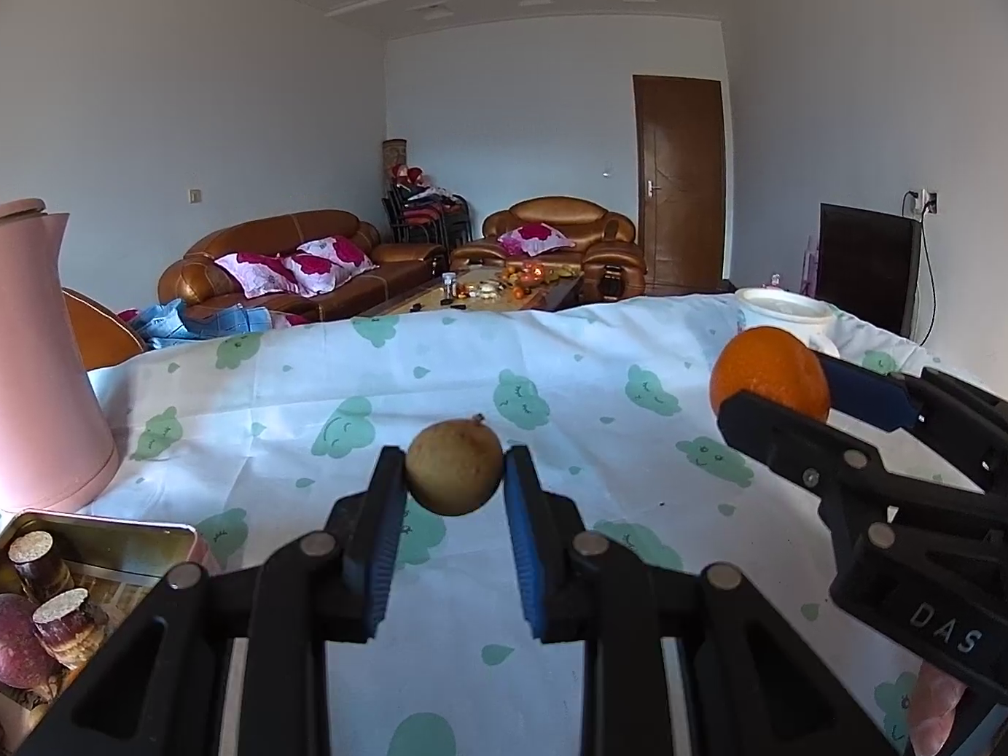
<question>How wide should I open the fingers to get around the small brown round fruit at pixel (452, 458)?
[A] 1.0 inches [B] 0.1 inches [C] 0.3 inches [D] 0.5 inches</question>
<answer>A</answer>
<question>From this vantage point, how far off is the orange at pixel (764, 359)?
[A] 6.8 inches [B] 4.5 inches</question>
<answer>B</answer>
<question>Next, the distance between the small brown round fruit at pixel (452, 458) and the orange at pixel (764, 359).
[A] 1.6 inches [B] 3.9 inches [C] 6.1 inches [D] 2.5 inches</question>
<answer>B</answer>
